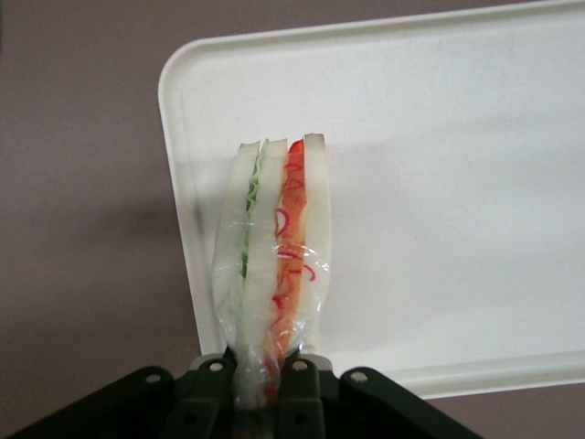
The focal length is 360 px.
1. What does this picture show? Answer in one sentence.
A black gripper holds a sandwich in clear plastic wrap over an otherwise empty white tray on a brownish surface.
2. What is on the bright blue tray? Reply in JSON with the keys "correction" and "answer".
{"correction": "The tray is white, not bright blue.", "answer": "Nothing else is seen on the tray apart from the plastic-wrapped sandwich at the gripper, which overlaps its left part."}
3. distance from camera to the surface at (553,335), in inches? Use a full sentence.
The distance between the lens and the surface at (553,335) is 10.6 in.
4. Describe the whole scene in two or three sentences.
A black gripper at the bottom of the picture is at one end of a sandwich wrapped in clear plastic, with white bread and green and red-orange layers showing. Behind the sandwich is a white rectangular tray with rounded corners, partly cut off at the right. The tray rests on a plain brownish surface.
